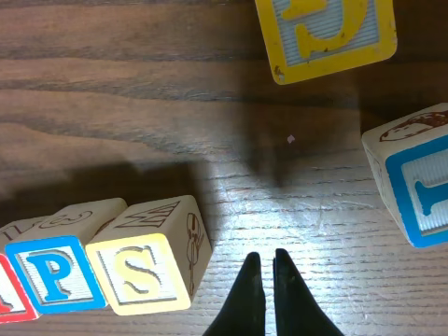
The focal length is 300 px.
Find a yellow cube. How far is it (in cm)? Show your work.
Pixel: (329, 36)
Endpoints: (265, 42), (396, 42)
Apparent size = 396 - 265 = 131 px
Physical size ~ 3.0 cm
Depth = focal length * physical size / apparent size = 300 * 3.0 / 131 = 6.9 cm
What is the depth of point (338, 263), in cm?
12.4
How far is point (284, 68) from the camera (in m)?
0.074
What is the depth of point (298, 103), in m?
0.106
